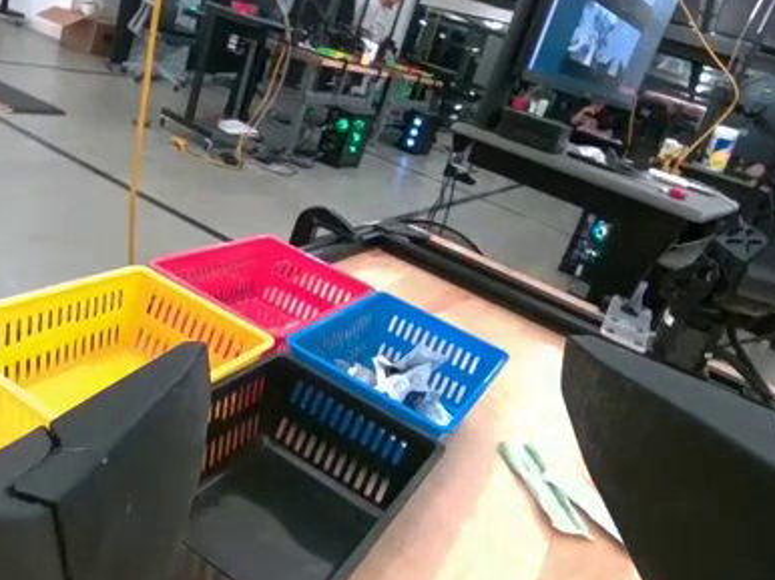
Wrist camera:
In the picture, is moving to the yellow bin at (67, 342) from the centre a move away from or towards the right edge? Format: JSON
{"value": "away from"}
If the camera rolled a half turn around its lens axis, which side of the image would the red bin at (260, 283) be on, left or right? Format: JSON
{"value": "right"}
